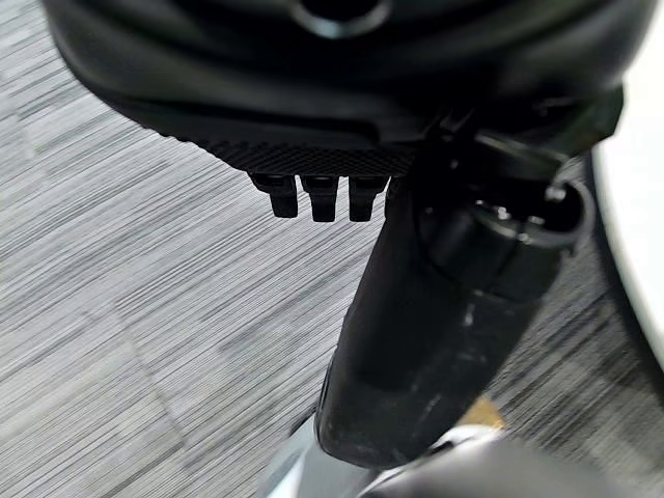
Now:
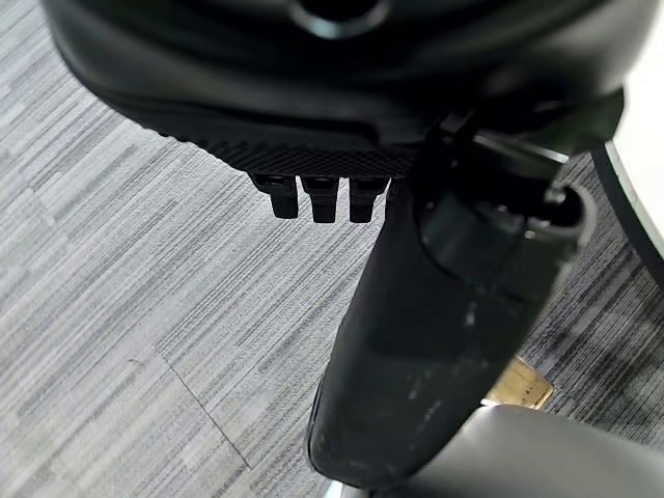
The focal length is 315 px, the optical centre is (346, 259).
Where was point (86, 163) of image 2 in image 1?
[85, 102]
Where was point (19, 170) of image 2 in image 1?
[10, 95]
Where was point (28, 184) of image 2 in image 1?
[16, 111]
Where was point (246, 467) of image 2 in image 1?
[183, 445]
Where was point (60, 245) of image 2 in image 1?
[36, 179]
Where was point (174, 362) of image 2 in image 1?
[131, 324]
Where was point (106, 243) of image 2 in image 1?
[86, 187]
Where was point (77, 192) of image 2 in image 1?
[68, 129]
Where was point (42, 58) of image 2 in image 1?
out of view
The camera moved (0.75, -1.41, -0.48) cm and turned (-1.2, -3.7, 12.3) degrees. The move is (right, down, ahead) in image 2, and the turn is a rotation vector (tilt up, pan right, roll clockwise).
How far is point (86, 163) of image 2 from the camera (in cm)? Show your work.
Same point in image 1: (85, 102)
Lens distortion: small
Corrected for the turn = (85, 102) rotated by (1.2, 3.7, -12.3) degrees = (89, 157)
Shift in y = 157 − 163 = -6 px, too small to triangulate
Depth by eye ≈ 78.5 cm
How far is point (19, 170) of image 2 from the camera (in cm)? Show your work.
Same point in image 1: (10, 95)
Lens distortion: small
Corrected for the turn = (10, 95) rotated by (1.2, 3.7, -12.3) degrees = (23, 167)
Shift in x = 23 − 19 = 4 px, too small to triangulate
Depth by eye ≈ 81.2 cm
